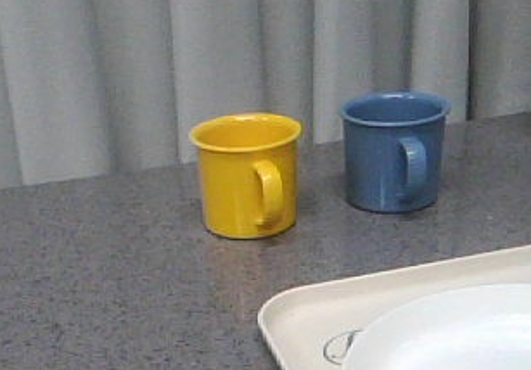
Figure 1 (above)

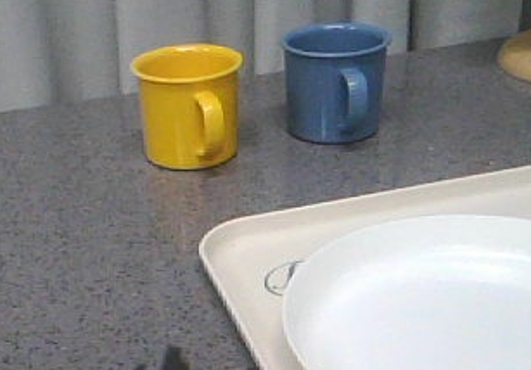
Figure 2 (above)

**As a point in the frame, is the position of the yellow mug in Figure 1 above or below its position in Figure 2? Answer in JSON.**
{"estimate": "below"}

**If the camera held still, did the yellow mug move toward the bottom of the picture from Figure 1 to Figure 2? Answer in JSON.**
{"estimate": "no"}

